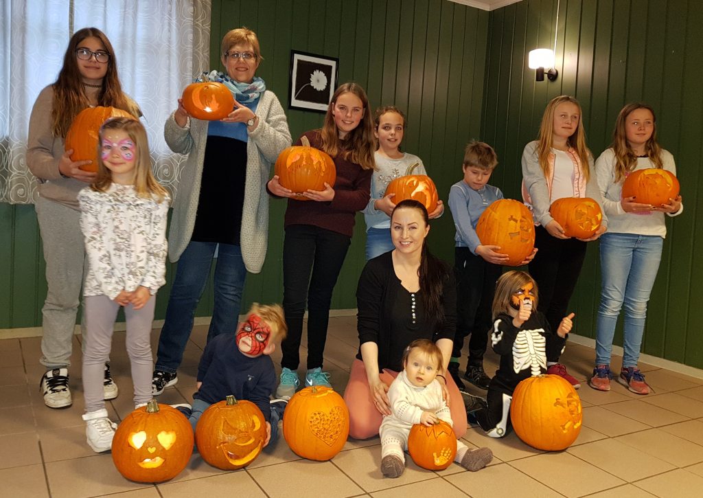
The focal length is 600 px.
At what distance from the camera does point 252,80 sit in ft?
9.41

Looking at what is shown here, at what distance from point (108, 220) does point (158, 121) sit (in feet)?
6.95

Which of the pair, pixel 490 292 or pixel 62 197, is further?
pixel 490 292

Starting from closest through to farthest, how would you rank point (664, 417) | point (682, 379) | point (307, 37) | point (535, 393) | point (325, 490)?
point (325, 490)
point (535, 393)
point (664, 417)
point (682, 379)
point (307, 37)

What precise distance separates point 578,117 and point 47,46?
3.25 meters

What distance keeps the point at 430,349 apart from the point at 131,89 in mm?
2907

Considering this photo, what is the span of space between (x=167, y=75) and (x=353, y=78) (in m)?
1.59

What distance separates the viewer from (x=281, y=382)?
2.90 metres

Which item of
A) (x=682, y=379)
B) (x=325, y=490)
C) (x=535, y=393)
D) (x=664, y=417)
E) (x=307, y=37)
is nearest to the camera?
(x=325, y=490)

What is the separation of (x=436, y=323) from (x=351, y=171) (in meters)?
0.88

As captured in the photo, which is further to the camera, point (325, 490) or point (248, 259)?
point (248, 259)

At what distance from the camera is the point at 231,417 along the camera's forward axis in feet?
6.88

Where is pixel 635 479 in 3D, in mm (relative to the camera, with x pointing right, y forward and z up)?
(1067, 2258, -865)

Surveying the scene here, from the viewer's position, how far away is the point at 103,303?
2262mm

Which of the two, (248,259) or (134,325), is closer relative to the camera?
(134,325)

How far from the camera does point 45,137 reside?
262cm

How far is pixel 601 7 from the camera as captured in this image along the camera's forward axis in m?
4.54

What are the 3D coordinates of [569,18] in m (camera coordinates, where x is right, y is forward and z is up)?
(1.74, 4.79, 1.84)

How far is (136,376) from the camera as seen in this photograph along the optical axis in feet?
7.65

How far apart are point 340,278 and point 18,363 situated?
2.55 metres

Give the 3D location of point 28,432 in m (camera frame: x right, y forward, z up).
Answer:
(-1.30, 2.41, -0.73)

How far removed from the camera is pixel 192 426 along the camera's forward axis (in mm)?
2246

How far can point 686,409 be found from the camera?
3154 mm
